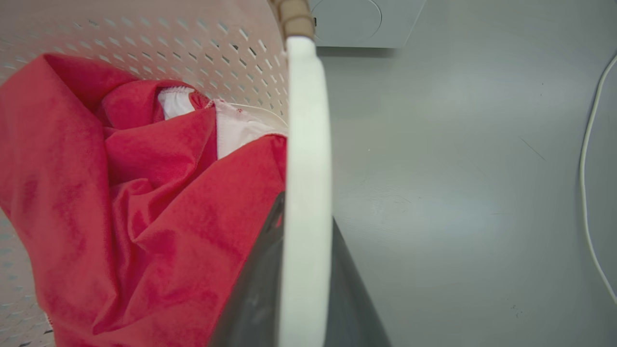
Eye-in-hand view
depth of the spot at pixel x=573, y=302
a. 4.3 cm
b. 2.0 cm
c. 19.2 cm
d. 9.1 cm
-> c.
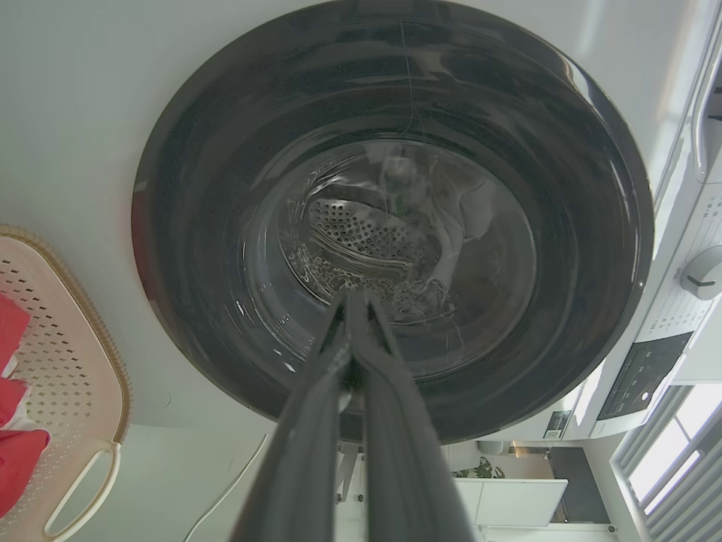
depth of the spot at pixel x=84, y=40
a. 115.5 cm
b. 58.2 cm
c. 29.4 cm
-> c.
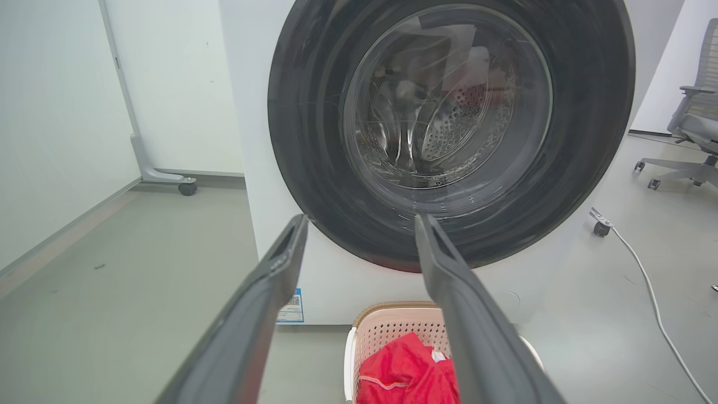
depth of the spot at pixel x=265, y=125
a. 57.4 cm
b. 123.6 cm
c. 84.2 cm
d. 39.1 cm
-> d.
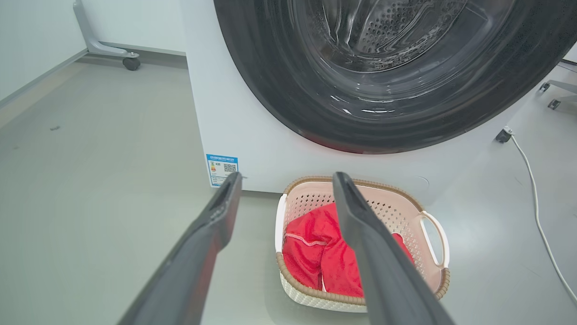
depth of the spot at pixel x=187, y=201
a. 119.1 cm
b. 27.4 cm
c. 57.1 cm
-> c.
